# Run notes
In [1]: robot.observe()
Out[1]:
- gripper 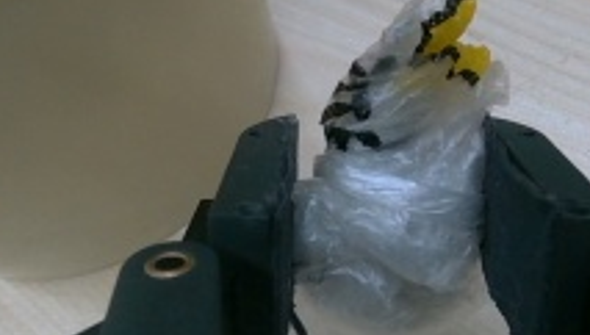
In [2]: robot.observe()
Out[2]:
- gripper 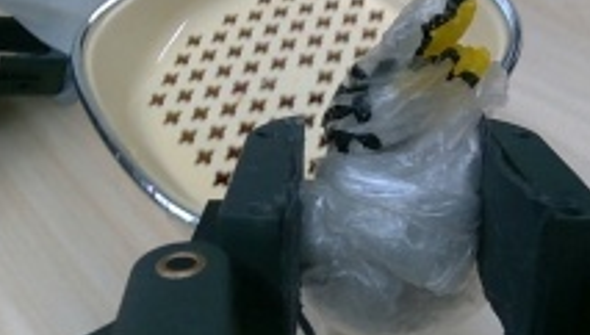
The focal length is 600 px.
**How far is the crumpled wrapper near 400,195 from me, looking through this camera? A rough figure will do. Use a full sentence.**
The distance between the lens and the crumpled wrapper near 400,195 is 95 millimeters.

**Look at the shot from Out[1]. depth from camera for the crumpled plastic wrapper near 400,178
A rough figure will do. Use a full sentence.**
The camera depth at the crumpled plastic wrapper near 400,178 is 96 millimeters.

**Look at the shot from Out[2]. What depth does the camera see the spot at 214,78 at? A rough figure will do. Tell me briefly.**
The depth of the spot at 214,78 is 242 millimeters.

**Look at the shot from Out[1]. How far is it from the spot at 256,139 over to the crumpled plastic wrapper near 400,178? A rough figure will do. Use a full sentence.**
The vector from the spot at 256,139 to the crumpled plastic wrapper near 400,178 has a length of 24 millimeters.

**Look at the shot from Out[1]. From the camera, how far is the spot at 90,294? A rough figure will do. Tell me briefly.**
The spot at 90,294 is at a depth of 179 millimeters.

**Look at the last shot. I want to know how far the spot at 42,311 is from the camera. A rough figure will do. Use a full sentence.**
The spot at 42,311 appears at a camera distance of 315 millimeters.

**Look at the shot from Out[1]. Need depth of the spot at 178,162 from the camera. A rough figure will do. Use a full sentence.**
The estimated depth of the spot at 178,162 from the camera is 161 millimeters.

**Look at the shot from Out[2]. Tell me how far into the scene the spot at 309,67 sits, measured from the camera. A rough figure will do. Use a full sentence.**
The range from the camera to the spot at 309,67 is 237 millimeters.

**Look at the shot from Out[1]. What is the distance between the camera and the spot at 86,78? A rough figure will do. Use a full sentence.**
Relative to the camera, the spot at 86,78 sits at a depth of 120 millimeters.

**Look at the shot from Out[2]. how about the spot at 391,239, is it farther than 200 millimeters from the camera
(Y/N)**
N

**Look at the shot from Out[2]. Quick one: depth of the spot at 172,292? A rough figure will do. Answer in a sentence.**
The camera's distance to the spot at 172,292 comes out to 66 millimeters.

